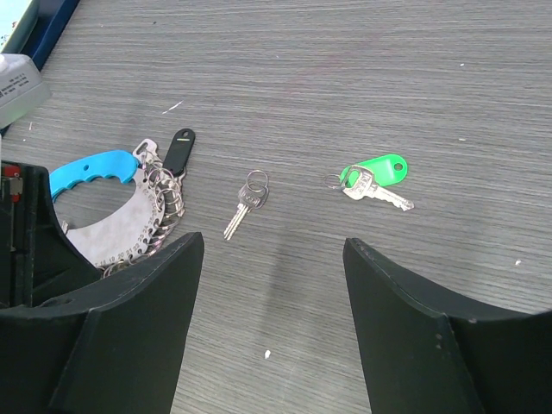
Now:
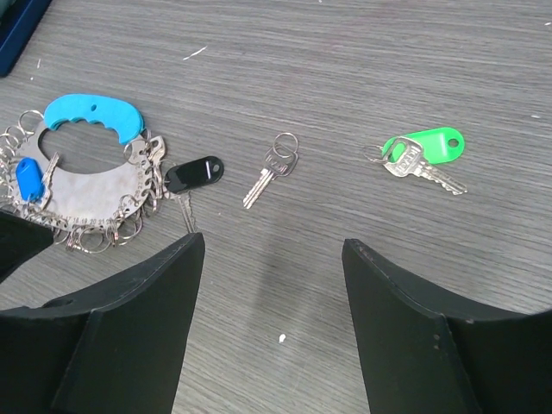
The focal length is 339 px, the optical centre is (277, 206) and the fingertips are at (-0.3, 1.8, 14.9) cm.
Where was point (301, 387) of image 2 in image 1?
[288, 398]
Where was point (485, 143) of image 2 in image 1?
[424, 165]
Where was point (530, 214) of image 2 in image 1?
[468, 221]
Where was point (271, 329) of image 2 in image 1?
[257, 347]
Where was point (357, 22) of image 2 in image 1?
[310, 72]
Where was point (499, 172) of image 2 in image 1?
[439, 188]
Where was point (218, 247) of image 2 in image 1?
[204, 277]
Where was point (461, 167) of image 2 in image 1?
[407, 187]
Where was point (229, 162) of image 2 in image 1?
[209, 200]
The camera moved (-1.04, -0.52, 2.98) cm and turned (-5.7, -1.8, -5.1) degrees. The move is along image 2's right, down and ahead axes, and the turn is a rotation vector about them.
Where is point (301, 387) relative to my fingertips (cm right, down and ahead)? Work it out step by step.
Match in image 1: (288, 398)
Lens distortion: small
Without the rotation = (288, 398) rotated by (5.7, 1.8, 5.1) degrees = (283, 357)
Disparity in y = 357 - 387 = -30 px
Pixels from centre = 357 - 206 = 151 px
Depth = (focal length * move down - pixels from centre * move ahead) / disparity = (339 * (-0.52) - 151 * 2.98) / (-30) = (-176.28 - 449.98) / (-30) = -626.26 / (-30) = 20.9 cm
Right of the camera = (x - centre x) * depth / focal length = (301 - 277) * 20.9 / 339 = 1.5 cm
Down from the camera = (y - centre y) * depth / focal length = (387 - 206) * 20.9 / 339 = 11.2 cm
Offset = (right, down, depth) - fingertips = (1.5, 11.2, 20.9) - (-0.3, 1.8, 14.9) = (1.8, 9.4, 6.0) cm
Would the fingertips close on that exact spot? no
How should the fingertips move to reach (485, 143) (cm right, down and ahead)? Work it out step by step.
Match in image 1: (424, 165)
Lens distortion: small
Without the rotation = (424, 165) rotated by (5.7, 1.8, 5.1) degrees = (444, 144)
Disparity in x = 444 - 485 = -41 px
Pixels from centre = 444 - 277 = 167 px
Depth = (focal length * move right - pixels from centre * move ahead) / disparity = (339 * (-1.04) - 167 * 2.98) / (-41) = (-352.56 - 497.66) / (-41) = -850.22 / (-41) = 20.7 cm
Right of the camera = (x - centre x) * depth / focal length = (485 - 277) * 20.7 / 339 = 12.7 cm
Down from the camera = (y - centre y) * depth / focal length = (143 - 206) * 20.7 / 339 = -3.8 cm
Offset = (right, down, depth) - fingertips = (12.7, -3.8, 20.7) - (-0.3, 1.8, 14.9) = (13.0, -5.6, 5.8) cm
Would the fingertips close on that exact spot? no
